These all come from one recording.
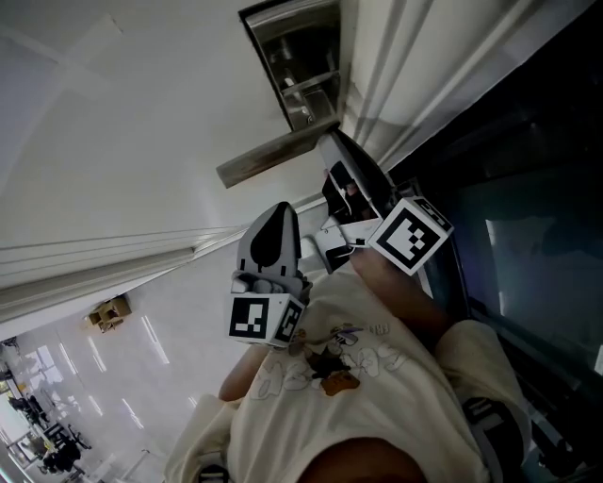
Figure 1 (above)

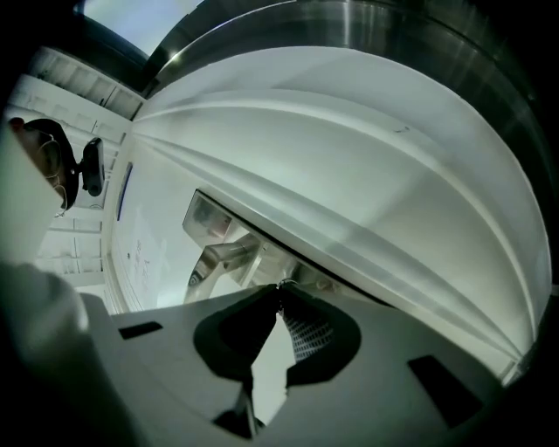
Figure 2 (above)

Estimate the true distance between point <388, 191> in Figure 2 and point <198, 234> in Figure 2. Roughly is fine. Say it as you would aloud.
twenty-two centimetres
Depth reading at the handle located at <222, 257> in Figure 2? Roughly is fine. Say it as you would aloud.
eleven centimetres
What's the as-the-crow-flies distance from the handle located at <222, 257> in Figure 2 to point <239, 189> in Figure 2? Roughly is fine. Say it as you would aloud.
seven centimetres
